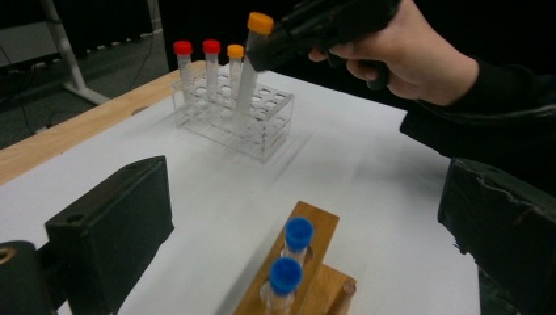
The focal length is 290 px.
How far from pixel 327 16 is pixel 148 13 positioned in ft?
8.936

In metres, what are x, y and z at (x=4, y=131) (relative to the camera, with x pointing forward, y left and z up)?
(1.351, 1.306, 0.125)

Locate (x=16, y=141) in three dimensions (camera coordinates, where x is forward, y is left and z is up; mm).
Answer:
(1311, 1214, 79)

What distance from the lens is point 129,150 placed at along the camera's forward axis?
0.386 m

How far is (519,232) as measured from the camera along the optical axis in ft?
0.211

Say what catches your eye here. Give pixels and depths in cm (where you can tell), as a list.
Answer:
- wooden rack (315, 276): 18.4 cm
- clear rack (236, 121)

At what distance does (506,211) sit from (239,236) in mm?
260

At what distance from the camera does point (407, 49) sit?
24.6 cm

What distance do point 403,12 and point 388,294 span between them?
9.93 inches

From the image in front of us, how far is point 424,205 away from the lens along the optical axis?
35.6 cm

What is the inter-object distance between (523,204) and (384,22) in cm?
21.2

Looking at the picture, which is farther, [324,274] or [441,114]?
[441,114]

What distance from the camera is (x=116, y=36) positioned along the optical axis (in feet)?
7.321

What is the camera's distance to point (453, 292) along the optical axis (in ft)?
0.891

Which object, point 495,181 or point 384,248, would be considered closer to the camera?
point 495,181

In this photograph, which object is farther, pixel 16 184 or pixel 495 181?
pixel 16 184

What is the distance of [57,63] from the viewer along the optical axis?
192.3 cm

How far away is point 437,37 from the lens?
25.8 centimetres
